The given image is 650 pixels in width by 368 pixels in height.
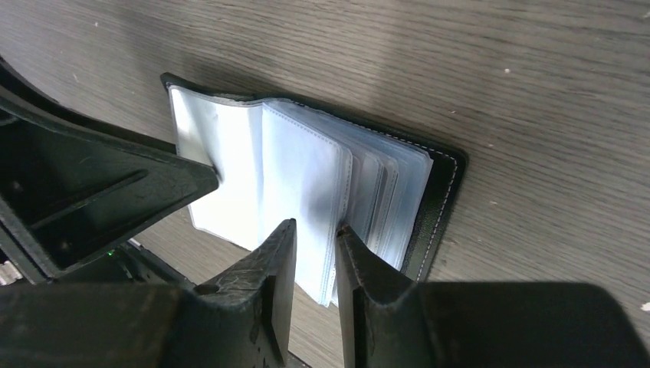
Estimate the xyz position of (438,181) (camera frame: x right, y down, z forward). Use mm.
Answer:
(46, -3, 132)

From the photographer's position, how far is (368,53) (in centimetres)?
12.6

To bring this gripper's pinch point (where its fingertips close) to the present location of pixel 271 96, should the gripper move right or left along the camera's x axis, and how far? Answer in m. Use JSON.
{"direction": "left", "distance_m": 0.021}

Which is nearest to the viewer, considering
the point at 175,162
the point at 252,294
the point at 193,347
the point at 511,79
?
the point at 193,347

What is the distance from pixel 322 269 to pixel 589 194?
11.0cm

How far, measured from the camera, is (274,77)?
15.5 centimetres

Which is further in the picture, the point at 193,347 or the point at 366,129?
the point at 366,129

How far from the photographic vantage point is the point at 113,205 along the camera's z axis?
151 millimetres

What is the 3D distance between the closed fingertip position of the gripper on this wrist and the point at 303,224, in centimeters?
1.1

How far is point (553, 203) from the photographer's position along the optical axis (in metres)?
0.116

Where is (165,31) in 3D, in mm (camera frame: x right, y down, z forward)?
(-85, -86, 180)

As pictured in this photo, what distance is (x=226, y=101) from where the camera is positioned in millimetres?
159

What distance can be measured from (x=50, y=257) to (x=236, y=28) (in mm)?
125

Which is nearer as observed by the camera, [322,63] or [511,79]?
[511,79]

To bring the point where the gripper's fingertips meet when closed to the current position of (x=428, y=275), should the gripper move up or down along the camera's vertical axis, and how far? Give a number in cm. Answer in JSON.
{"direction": "down", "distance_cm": 2.4}

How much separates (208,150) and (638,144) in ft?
0.572

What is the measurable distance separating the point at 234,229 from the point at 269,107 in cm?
8.2

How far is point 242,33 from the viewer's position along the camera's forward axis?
153 millimetres

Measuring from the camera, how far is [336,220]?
0.141 metres

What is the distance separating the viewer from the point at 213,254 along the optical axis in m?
0.270

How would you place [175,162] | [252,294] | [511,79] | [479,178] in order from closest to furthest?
[252,294] < [511,79] < [479,178] < [175,162]

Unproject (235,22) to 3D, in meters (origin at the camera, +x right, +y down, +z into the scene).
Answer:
(-0.040, -0.077, 0.153)

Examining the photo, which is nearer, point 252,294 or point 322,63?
point 252,294

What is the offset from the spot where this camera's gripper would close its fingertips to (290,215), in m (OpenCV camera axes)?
(-0.012, -0.004, 0.015)

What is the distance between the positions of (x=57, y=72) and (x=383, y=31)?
0.944 feet

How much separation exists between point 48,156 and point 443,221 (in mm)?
165

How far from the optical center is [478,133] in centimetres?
11.8
